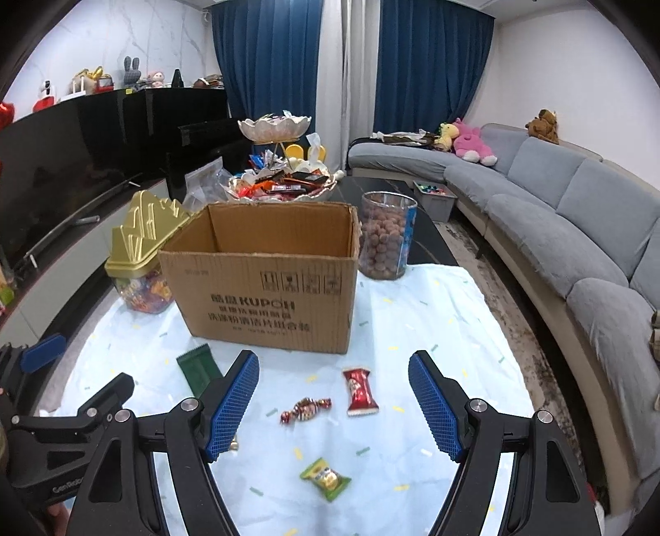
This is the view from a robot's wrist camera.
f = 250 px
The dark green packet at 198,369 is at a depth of 286 mm.
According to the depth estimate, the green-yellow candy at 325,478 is 189 mm from the camera.
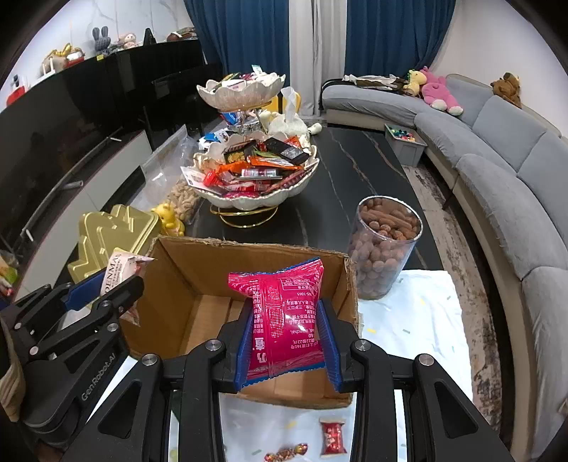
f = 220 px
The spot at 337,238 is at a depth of 434 mm.
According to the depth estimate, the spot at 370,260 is 289 mm from the camera.
